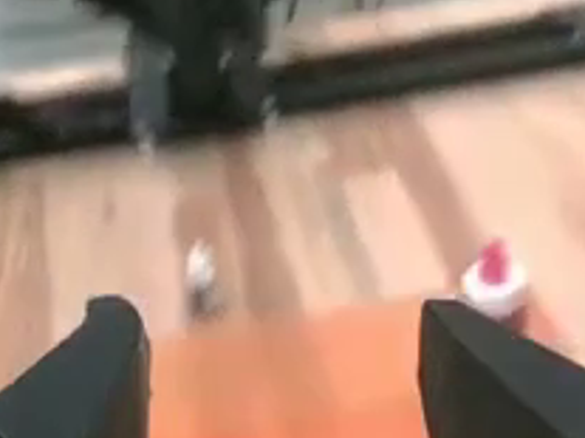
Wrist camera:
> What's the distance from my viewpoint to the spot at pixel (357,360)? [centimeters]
approximately 55.6 cm
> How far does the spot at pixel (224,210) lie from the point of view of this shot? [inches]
approximately 27.5 in
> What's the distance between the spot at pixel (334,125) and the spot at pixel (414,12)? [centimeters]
approximately 20.5 cm
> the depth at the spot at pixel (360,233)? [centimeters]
approximately 66.3 cm
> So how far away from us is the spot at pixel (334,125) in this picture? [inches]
approximately 30.9 in
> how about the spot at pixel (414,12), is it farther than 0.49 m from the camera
yes
